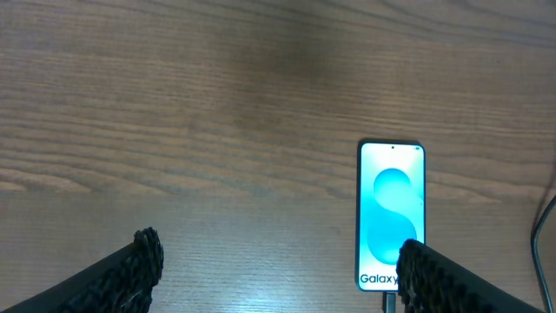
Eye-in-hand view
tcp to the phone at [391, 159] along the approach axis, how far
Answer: about 20.3 centimetres
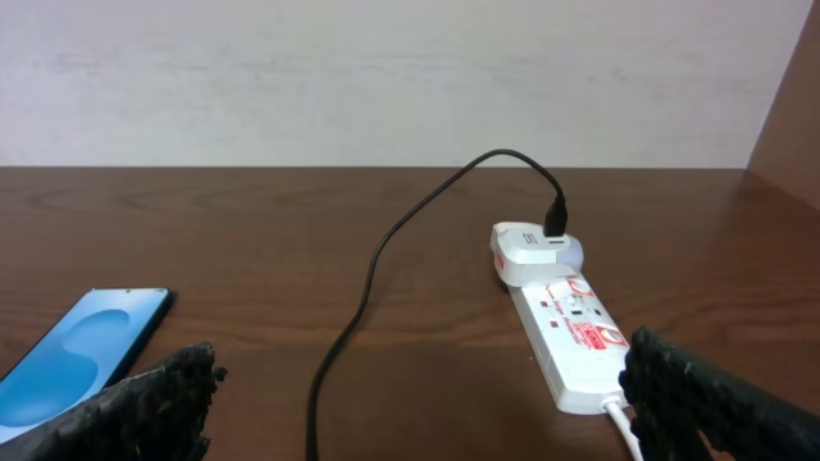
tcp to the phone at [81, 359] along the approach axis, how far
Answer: about 15.3 centimetres
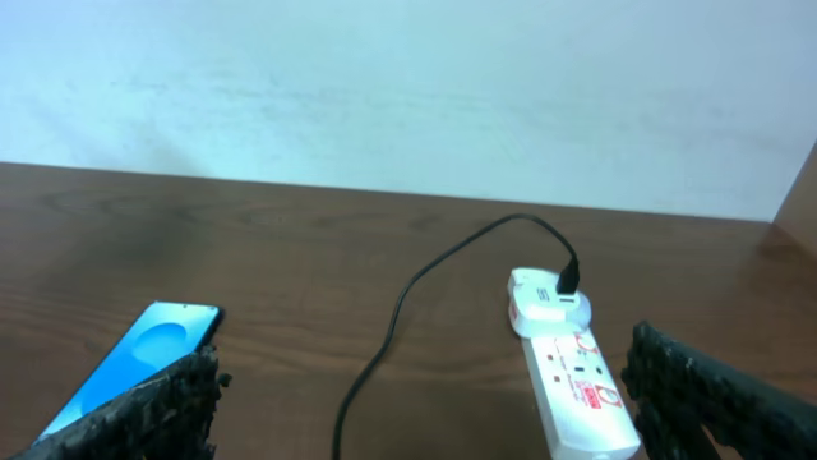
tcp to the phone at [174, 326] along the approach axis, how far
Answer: about 23.7 centimetres
